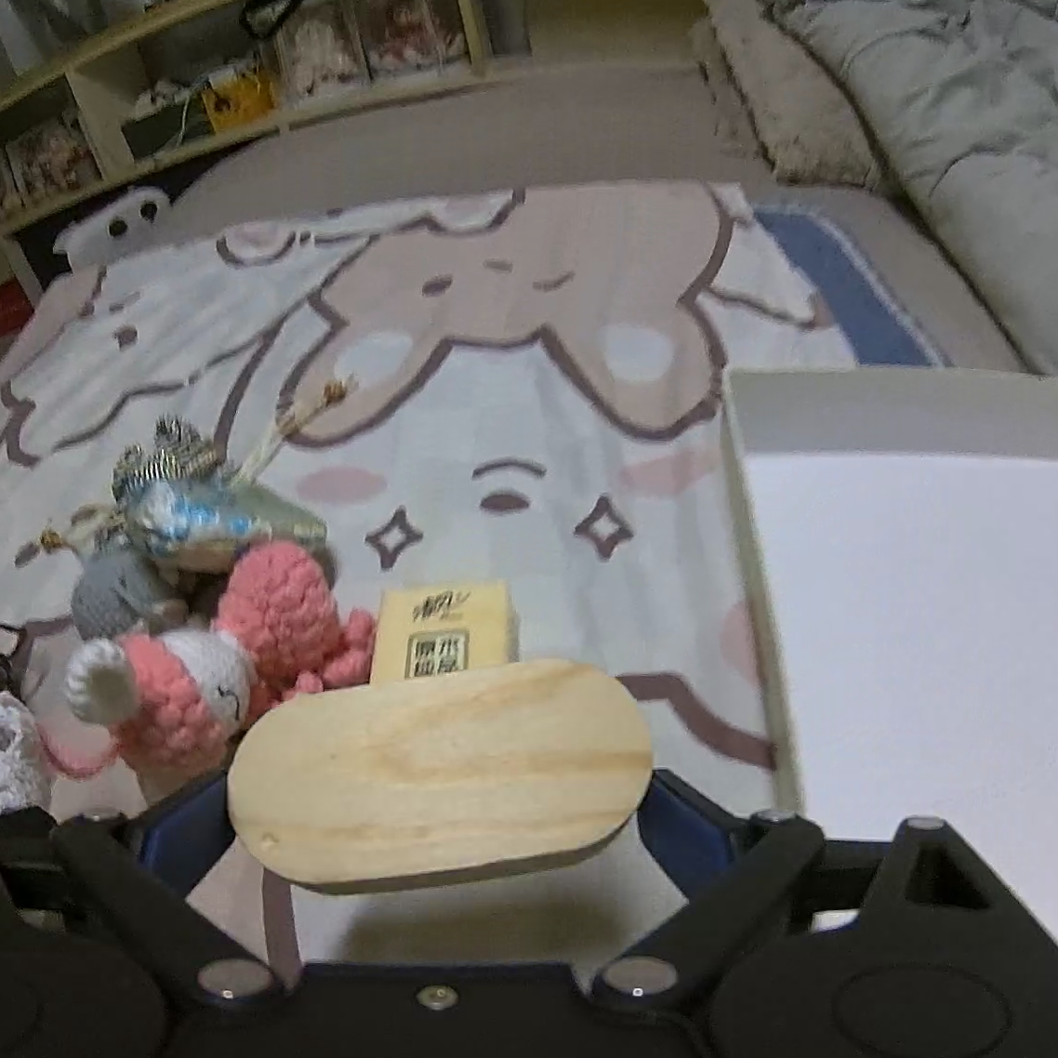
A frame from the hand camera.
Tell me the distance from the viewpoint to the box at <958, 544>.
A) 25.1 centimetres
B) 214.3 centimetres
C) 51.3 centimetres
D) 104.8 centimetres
A
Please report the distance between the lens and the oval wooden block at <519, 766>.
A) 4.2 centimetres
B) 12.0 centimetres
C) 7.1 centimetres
B
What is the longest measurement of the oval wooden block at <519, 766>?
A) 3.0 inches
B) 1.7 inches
A
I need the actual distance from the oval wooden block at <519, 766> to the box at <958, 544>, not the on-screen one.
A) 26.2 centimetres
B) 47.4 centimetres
A
